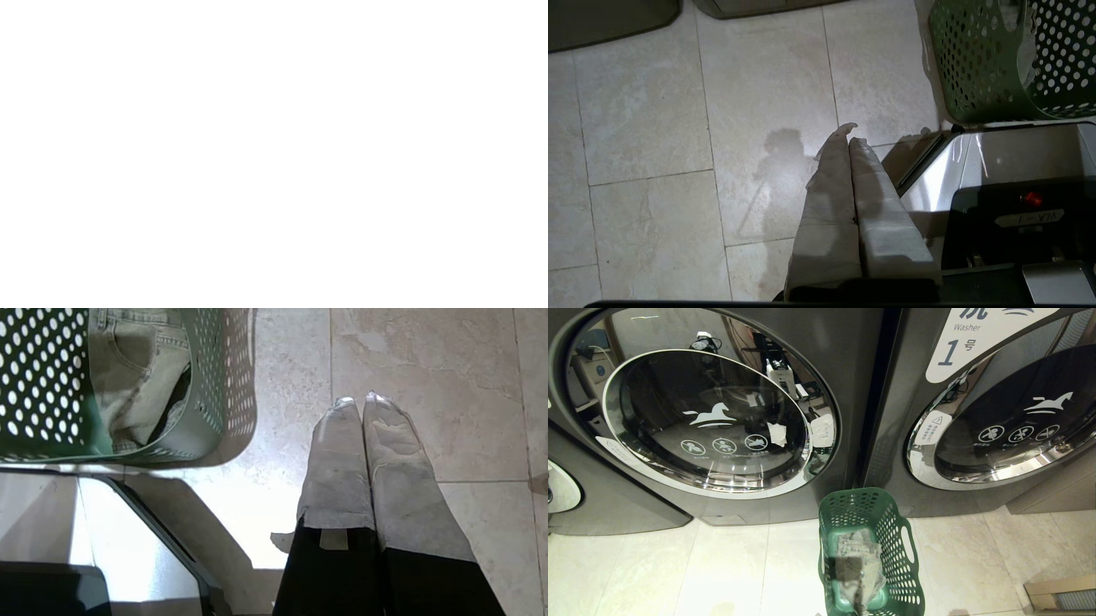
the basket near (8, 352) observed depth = 569 mm
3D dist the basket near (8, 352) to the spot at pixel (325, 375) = 450 mm
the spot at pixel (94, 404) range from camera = 747 mm
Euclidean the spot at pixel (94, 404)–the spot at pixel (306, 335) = 367 mm
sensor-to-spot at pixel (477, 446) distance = 713 mm
